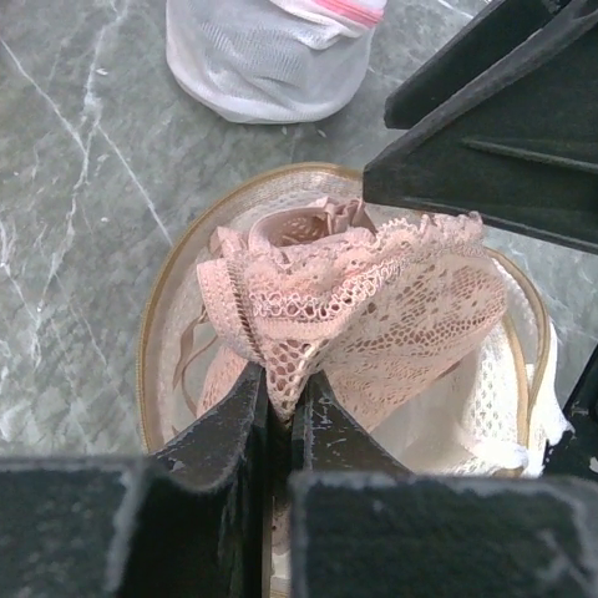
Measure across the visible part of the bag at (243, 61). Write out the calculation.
Physical size ≈ 15.0 cm
Opposite edges: (168, 61), (366, 61)
Apparent size = 366 − 168 = 198 px
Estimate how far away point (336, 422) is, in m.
0.095
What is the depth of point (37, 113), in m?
0.414
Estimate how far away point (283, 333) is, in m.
0.110
